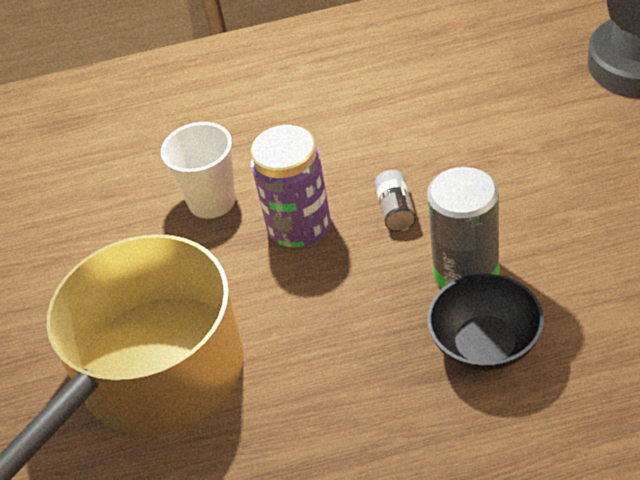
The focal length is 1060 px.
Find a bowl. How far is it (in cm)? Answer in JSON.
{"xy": [485, 321], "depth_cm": 102.8}
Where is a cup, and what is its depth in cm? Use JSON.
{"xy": [207, 182], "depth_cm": 112.5}
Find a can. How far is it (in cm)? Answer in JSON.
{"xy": [463, 224], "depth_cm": 97.3}
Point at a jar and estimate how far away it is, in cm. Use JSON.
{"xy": [290, 186], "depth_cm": 105.6}
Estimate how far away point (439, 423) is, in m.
0.962
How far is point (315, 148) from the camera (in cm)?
106.6
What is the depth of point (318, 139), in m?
1.240
